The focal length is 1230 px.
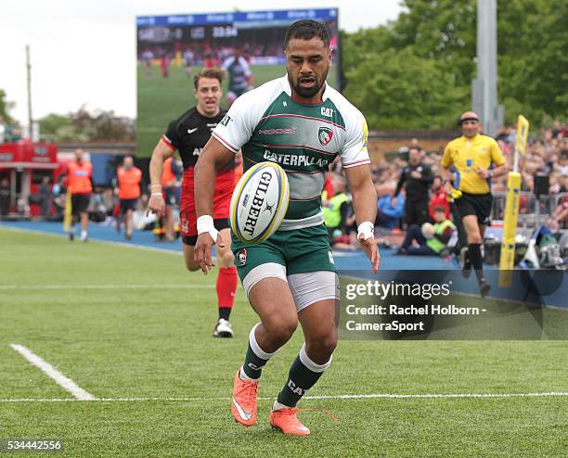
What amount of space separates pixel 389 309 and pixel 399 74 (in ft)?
201

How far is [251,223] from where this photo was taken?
6078 mm

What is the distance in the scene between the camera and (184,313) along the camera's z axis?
13.0 metres

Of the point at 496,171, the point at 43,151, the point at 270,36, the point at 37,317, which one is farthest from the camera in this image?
the point at 43,151

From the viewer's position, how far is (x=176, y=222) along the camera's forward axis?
3275 centimetres

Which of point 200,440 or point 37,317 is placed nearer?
point 200,440

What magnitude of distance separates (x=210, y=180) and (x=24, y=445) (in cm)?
160

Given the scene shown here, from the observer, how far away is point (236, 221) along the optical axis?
20.1ft

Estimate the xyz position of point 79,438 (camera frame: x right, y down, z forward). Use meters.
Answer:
(-1.03, 1.06, 6.20)

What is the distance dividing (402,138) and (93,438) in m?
45.8

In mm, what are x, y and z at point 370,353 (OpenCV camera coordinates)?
(681, 980, 9641)

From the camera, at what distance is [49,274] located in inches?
746

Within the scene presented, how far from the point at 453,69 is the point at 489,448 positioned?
6289 cm

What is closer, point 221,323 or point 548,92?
point 221,323

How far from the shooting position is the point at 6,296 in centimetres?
1511

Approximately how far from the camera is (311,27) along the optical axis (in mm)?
6082

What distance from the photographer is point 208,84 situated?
34.0ft

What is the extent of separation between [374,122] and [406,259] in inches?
1925

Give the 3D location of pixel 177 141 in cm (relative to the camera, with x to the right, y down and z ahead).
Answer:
(-91, -75, 1048)

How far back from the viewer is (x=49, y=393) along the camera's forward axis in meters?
7.71

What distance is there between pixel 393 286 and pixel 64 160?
45403 millimetres

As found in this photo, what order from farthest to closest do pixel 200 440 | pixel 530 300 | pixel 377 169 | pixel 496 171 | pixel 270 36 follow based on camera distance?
pixel 270 36
pixel 377 169
pixel 496 171
pixel 530 300
pixel 200 440
